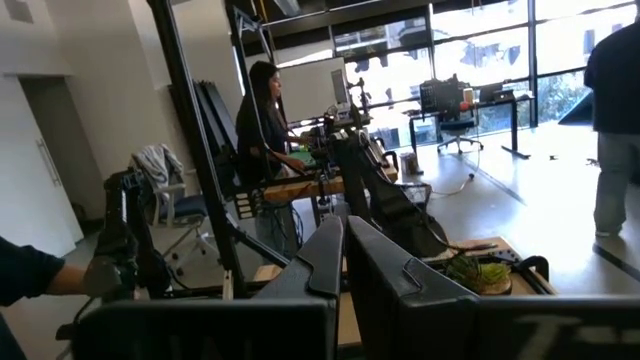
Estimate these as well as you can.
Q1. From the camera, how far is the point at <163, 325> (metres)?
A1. 0.04 m.

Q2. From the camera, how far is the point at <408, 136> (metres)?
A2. 5.05 m.

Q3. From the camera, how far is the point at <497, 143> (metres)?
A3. 5.12 m.

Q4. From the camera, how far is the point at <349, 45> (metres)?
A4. 5.01 m.

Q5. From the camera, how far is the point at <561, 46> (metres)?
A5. 4.67 m.

